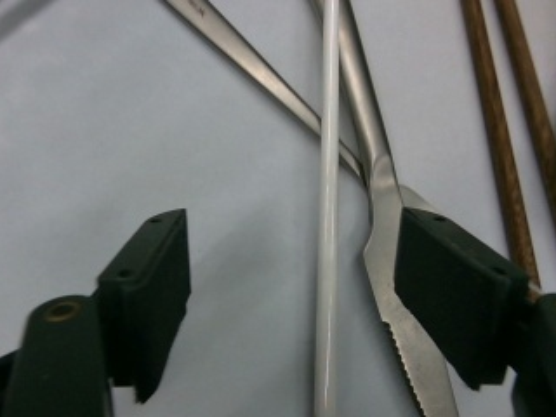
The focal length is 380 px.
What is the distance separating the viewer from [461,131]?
15.4 cm

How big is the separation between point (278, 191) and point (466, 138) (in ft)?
0.260

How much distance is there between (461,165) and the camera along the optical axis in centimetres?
15.4

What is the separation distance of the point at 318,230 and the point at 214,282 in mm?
44

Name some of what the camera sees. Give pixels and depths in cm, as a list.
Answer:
- counter (52, 157): 13.7 cm
- knife (384, 254): 14.2 cm

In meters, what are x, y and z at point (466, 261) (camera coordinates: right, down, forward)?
(0.038, 0.011, 0.077)

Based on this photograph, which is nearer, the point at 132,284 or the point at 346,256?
the point at 132,284

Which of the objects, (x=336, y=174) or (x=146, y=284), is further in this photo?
(x=336, y=174)

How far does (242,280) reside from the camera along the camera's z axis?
142 millimetres

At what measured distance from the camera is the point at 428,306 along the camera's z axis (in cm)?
9.0

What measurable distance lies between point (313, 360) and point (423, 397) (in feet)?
0.147

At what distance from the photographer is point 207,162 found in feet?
0.468

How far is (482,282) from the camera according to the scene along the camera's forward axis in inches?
2.86

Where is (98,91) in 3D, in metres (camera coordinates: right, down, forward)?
(-0.068, -0.044, 0.140)

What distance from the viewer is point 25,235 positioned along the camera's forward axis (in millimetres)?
134

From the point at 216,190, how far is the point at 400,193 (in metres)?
0.071

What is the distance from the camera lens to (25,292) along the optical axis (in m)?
0.134
